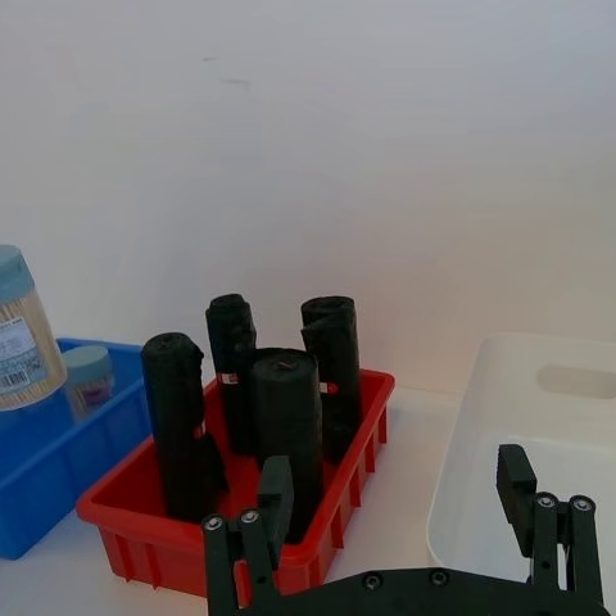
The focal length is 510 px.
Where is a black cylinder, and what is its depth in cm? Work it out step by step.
Location: (193, 474)
Edge pixels: (153, 433), (203, 423)
Size in pixels = sqrt((203 - 153)**2 + (433 - 423)**2) = 51 px
Actual size ~ 3.7 cm
Distance from the camera = focal length * actual size / size in pixels = 510 * 3.7 / 51 = 37.0 cm
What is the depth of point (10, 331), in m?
0.263
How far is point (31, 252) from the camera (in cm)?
71.4
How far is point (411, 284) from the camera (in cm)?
57.5
